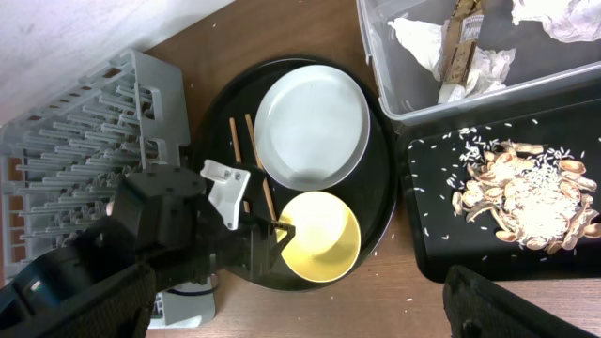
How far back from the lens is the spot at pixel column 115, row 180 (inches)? 25.3 inches
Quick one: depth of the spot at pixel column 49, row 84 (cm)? 72.3 centimetres
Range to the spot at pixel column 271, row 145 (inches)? 19.3 inches
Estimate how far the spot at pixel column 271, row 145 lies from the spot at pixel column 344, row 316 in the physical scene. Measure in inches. 10.9 inches
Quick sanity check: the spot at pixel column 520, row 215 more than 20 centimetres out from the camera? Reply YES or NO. YES
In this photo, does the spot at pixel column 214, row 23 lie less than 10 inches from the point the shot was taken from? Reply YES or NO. NO
